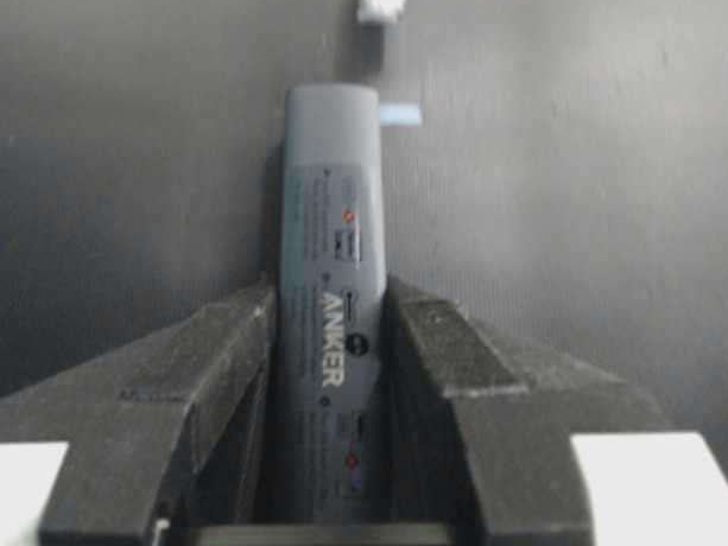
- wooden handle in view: No.
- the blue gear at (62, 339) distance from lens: Not in frame.
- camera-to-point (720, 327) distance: 15.2 centimetres.
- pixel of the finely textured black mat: (599, 198)
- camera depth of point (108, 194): 14.6 centimetres.
